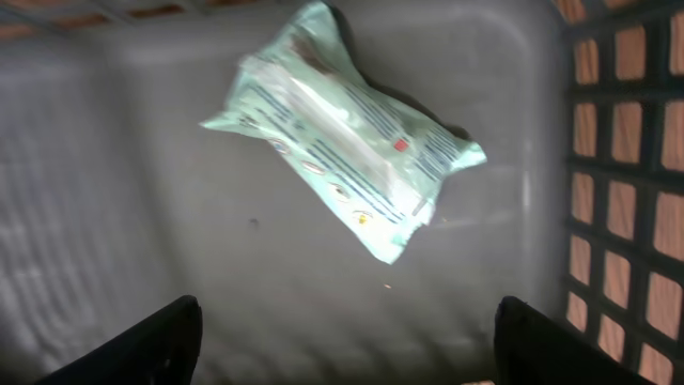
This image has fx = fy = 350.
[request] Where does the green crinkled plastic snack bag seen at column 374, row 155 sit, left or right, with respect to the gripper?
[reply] right
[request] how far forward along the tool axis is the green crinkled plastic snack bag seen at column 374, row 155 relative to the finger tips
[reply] 0.089 metres
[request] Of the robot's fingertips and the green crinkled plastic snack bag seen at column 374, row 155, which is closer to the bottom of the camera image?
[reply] the robot's fingertips
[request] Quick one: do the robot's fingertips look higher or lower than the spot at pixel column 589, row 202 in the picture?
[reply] lower
